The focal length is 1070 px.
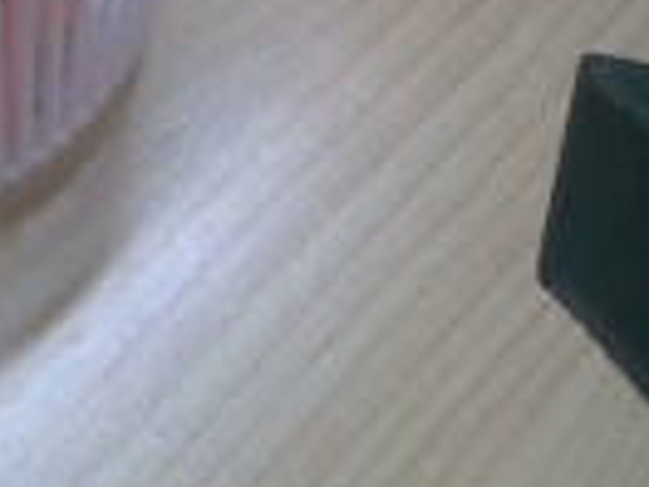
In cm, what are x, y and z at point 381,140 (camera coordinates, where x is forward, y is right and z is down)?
(25.3, 1.2, -2.4)

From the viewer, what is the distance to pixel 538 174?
25.8 centimetres

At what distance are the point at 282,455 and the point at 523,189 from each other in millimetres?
85

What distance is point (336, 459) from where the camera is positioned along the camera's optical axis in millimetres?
214

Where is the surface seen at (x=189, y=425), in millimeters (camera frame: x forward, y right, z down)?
(210, -26, 35)

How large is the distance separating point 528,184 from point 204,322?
82 mm

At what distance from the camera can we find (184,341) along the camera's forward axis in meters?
0.217

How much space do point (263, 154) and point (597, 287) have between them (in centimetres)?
14.6

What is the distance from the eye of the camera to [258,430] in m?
0.213

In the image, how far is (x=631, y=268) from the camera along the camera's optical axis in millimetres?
99

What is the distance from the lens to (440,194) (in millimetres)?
249

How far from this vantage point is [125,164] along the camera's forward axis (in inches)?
9.22

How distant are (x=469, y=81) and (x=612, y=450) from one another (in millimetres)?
88

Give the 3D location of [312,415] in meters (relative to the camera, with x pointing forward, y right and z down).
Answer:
(0.217, -0.003, 0.033)

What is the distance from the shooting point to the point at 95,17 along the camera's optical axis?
0.635 feet

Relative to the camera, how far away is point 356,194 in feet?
0.802

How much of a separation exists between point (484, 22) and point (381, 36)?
0.027 metres

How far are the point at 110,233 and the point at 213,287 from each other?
0.080 feet
